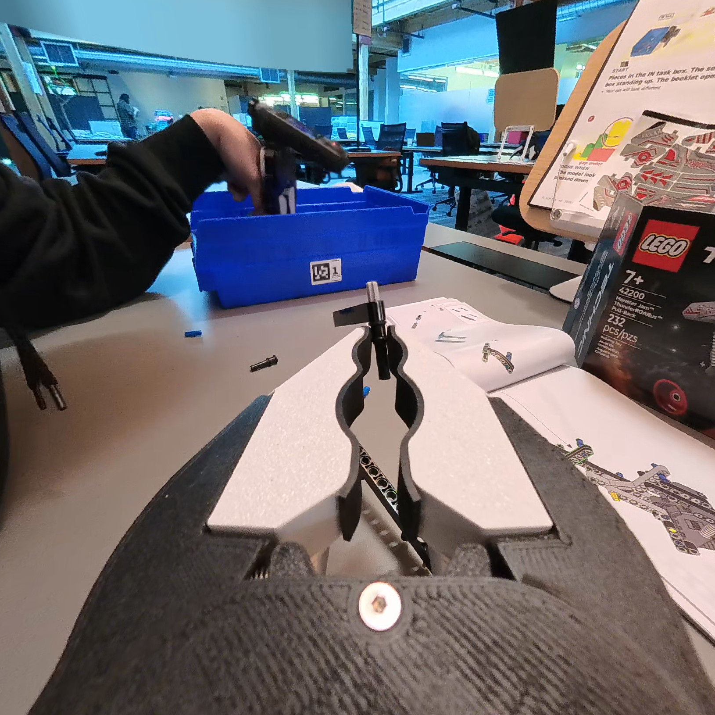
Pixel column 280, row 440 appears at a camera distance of 8.2 cm.
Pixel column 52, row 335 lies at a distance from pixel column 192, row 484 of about 41.3 cm.
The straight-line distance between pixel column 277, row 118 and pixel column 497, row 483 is 49.7 cm.
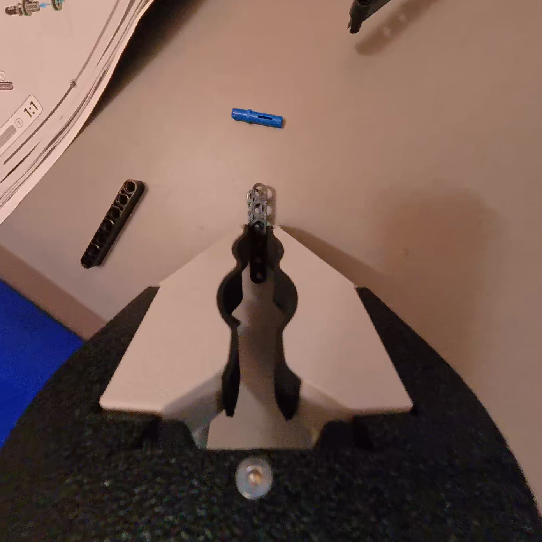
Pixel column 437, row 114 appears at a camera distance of 14.0 cm.
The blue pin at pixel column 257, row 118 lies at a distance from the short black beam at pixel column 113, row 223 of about 9.0 cm.
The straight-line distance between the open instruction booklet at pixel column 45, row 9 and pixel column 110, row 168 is 7.4 cm.
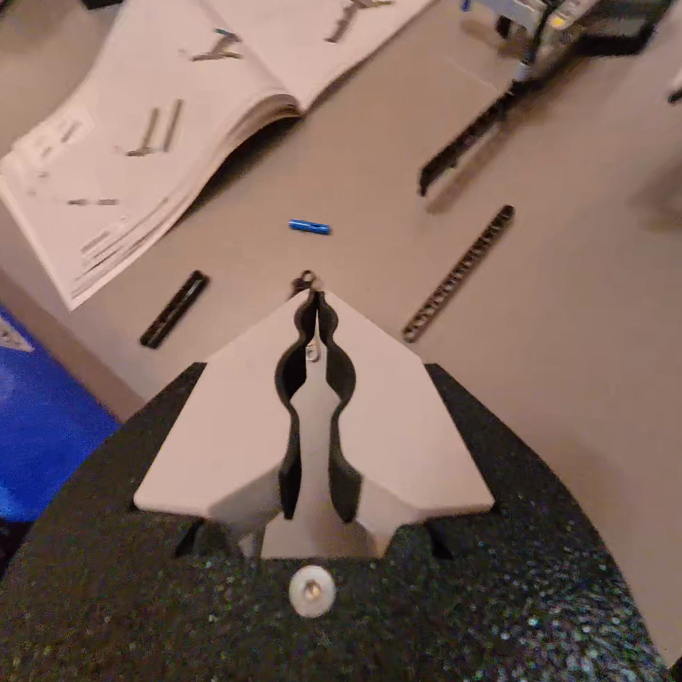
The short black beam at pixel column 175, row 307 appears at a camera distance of 21.0 cm.
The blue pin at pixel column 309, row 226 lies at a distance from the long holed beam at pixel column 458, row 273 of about 8.5 cm.
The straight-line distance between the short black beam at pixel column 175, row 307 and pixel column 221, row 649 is 19.4 cm.
